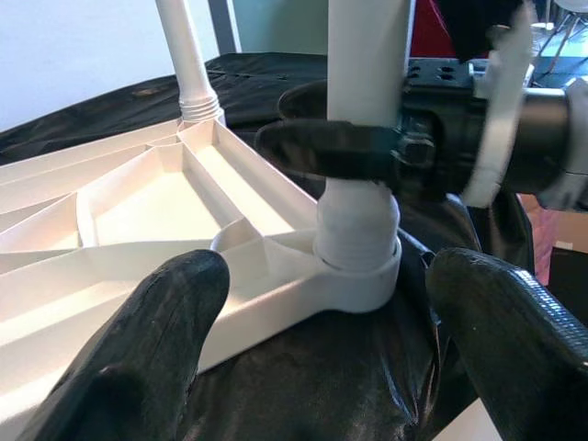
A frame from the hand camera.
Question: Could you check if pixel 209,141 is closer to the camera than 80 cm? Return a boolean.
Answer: true

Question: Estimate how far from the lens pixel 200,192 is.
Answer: 34.2 cm

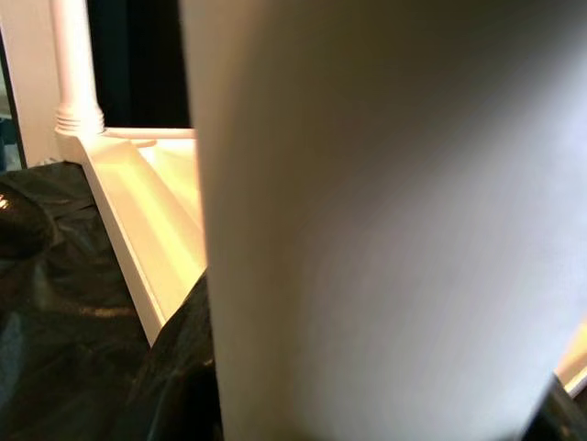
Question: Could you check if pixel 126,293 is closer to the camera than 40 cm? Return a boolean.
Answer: true

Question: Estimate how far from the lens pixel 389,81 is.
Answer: 4.5 cm

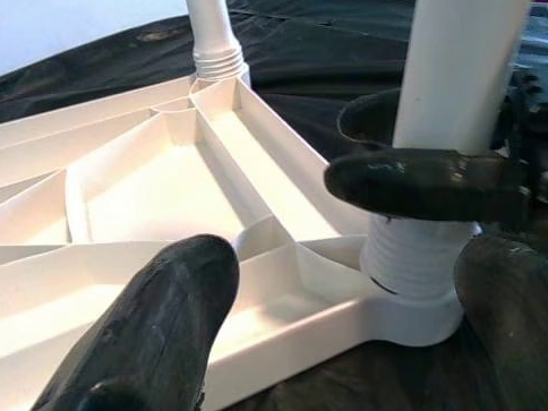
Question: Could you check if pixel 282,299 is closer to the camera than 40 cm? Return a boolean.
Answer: true

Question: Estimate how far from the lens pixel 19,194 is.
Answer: 28.8 cm

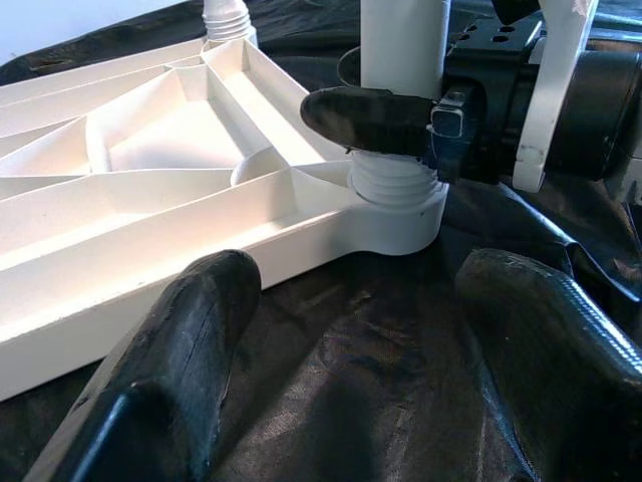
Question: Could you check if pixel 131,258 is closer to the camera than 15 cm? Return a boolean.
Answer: false

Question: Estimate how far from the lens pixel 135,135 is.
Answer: 32.2 cm

